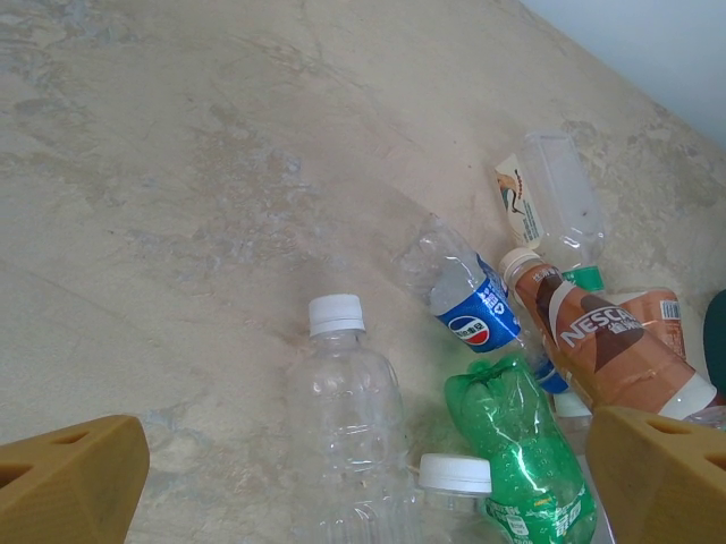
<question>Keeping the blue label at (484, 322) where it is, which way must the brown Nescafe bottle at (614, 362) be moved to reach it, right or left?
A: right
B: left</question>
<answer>B: left</answer>
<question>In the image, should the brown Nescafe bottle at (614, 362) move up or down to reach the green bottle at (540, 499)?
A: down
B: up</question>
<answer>A: down</answer>
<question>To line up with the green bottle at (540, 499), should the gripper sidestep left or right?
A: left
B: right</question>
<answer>B: right</answer>
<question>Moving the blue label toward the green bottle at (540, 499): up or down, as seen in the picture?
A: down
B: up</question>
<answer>A: down</answer>
